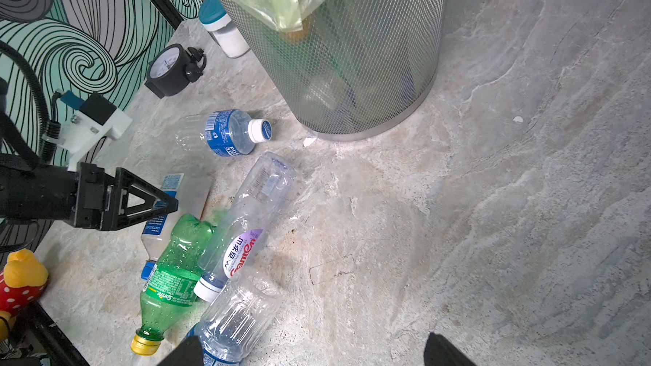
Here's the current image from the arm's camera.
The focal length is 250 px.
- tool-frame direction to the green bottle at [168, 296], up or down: down
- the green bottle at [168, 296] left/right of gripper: left
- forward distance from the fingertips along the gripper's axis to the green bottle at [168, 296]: 153mm
